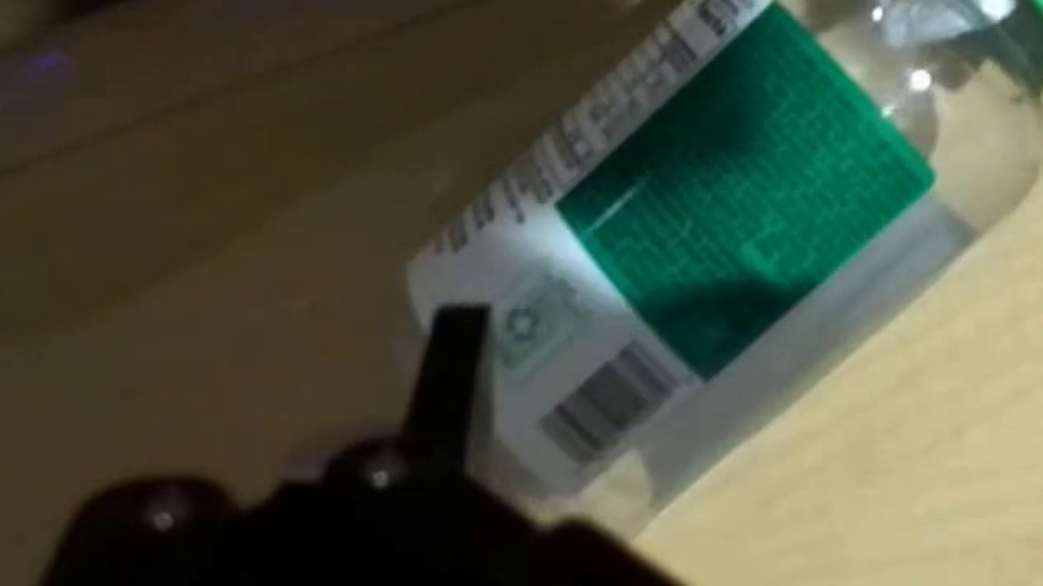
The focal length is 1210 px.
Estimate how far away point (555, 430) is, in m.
0.23
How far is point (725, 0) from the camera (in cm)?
23.9
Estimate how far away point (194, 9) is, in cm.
29.7
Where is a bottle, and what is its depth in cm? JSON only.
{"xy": [758, 189], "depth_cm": 22.6}
